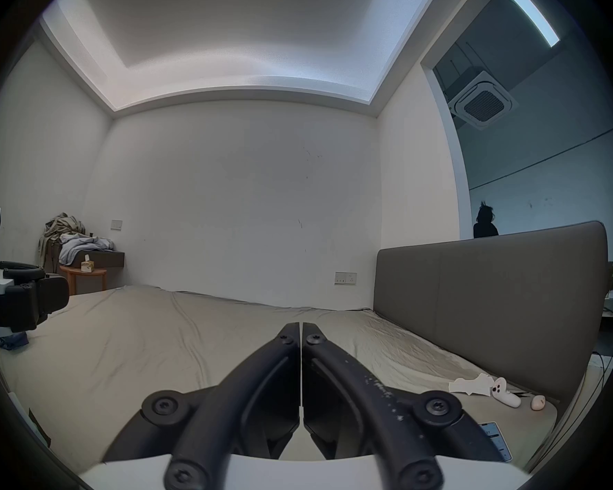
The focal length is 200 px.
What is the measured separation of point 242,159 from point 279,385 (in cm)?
169.7

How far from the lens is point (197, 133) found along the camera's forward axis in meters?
1.448

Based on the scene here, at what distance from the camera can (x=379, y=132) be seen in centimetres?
163.4

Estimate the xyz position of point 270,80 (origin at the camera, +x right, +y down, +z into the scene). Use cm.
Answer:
(-35.8, -162.8, 146.2)

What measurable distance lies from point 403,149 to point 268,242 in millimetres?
1255

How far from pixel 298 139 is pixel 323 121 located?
33.5 centimetres

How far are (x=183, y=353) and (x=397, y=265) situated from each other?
4.061ft

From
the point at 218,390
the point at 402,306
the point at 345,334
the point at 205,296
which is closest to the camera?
the point at 218,390

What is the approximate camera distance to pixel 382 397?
0.048 meters

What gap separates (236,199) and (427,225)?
136.4cm

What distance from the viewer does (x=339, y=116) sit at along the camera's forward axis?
161.8 centimetres

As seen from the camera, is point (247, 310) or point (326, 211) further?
point (326, 211)

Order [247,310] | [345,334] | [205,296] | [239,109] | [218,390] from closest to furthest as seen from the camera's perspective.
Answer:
1. [218,390]
2. [345,334]
3. [247,310]
4. [205,296]
5. [239,109]

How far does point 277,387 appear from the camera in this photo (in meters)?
0.067

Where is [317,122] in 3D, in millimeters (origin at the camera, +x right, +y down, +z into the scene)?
(101, -1137, 1585)

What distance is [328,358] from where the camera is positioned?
0.072m

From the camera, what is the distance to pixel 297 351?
8.6cm

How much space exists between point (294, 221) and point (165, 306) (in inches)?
43.14

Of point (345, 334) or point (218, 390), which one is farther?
point (345, 334)

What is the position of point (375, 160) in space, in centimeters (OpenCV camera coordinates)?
(64.1, -77.7, 162.2)

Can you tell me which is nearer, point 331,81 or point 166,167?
point 166,167

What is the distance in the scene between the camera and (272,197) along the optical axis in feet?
4.907

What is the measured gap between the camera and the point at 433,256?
2.760ft
